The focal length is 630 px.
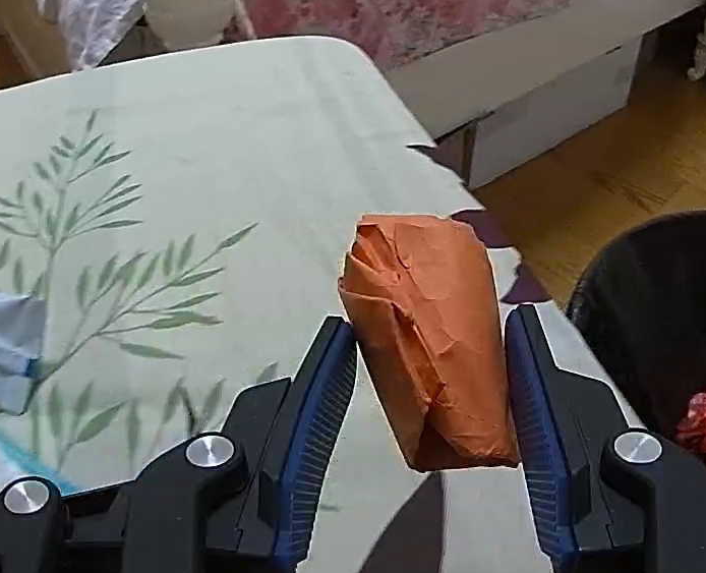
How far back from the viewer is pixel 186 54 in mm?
387

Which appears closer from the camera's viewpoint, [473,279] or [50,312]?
[473,279]

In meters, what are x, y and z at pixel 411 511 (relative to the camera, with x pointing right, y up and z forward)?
(0.017, -0.071, 0.187)

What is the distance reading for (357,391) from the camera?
0.22m

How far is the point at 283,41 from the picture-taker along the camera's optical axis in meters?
0.41

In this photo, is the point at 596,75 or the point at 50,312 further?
the point at 596,75

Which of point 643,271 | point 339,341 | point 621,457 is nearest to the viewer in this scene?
point 621,457

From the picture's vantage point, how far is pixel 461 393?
10.5 centimetres

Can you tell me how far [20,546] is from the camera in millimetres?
64

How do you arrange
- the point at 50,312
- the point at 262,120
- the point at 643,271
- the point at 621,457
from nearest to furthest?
the point at 621,457 < the point at 50,312 < the point at 262,120 < the point at 643,271

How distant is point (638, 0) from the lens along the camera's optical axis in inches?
47.23

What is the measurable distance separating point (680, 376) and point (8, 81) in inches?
75.59

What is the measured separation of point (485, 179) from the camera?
1266 mm

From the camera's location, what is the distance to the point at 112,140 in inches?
12.51

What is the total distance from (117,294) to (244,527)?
0.19m

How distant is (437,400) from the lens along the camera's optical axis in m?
0.10

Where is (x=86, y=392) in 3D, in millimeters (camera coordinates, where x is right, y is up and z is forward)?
(-96, -41, 210)

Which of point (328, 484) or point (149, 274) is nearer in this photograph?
point (328, 484)

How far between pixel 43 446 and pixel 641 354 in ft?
1.10

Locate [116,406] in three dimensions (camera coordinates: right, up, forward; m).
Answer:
(-0.083, -0.044, 0.208)

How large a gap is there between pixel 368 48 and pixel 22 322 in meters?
0.66

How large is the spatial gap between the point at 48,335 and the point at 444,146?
3.138ft

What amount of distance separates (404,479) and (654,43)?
74.20 inches
